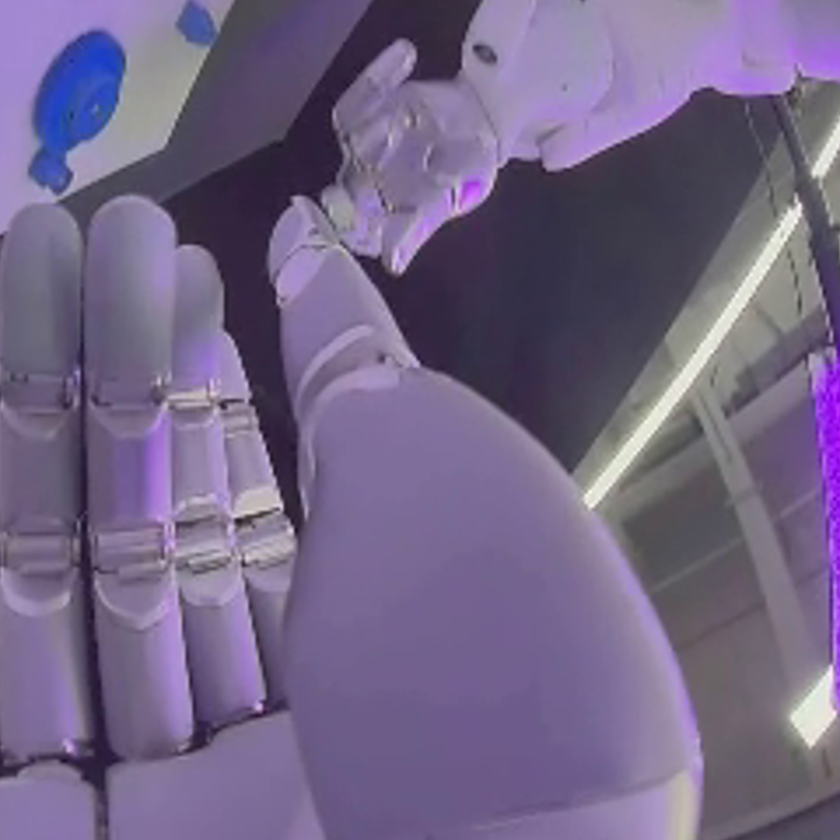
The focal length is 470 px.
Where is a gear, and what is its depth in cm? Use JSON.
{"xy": [75, 89], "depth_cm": 19.2}
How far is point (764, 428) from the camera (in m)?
2.32
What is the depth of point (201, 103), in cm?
38.3
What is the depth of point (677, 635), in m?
2.21
